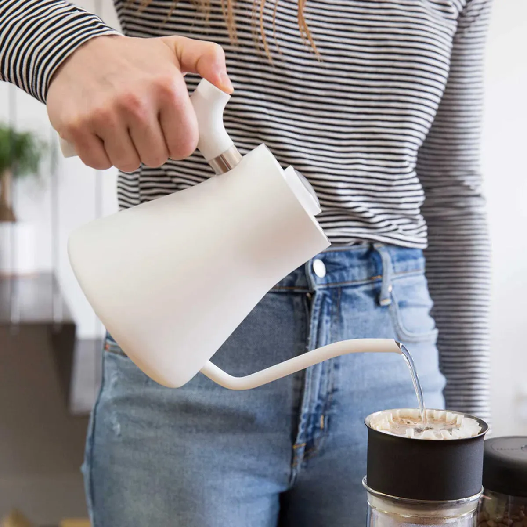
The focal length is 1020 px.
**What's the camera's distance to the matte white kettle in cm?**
67

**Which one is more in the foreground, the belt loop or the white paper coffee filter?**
white paper coffee filter

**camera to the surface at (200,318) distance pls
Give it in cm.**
67

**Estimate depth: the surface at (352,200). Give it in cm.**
95

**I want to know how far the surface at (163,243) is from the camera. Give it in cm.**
67

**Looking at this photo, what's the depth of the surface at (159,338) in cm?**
67

